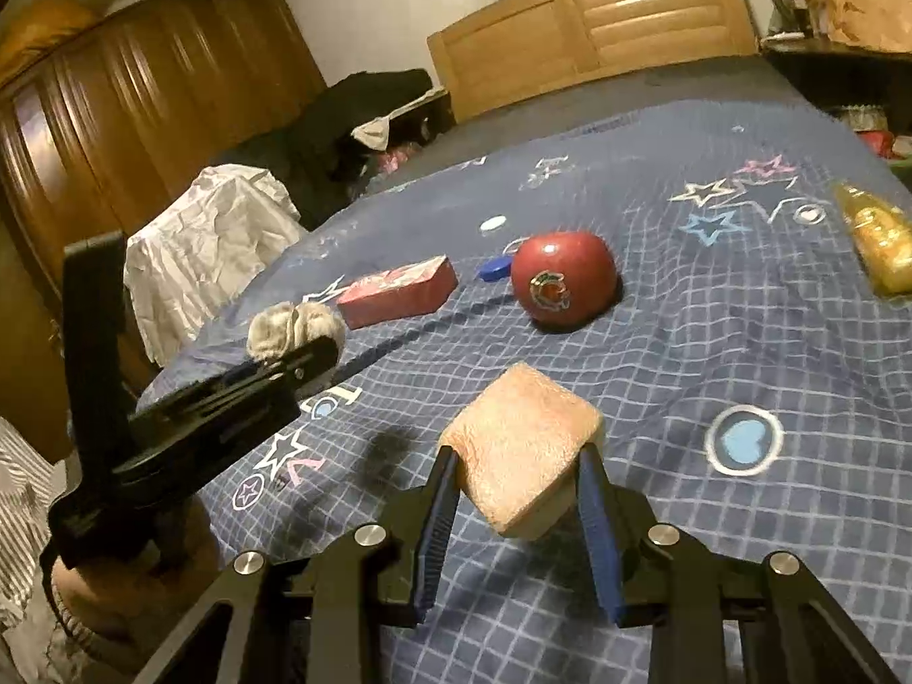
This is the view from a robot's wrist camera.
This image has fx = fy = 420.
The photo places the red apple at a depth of 0.283 meters.
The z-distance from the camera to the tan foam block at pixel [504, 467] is 0.121 meters.
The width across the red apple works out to 0.077 meters.
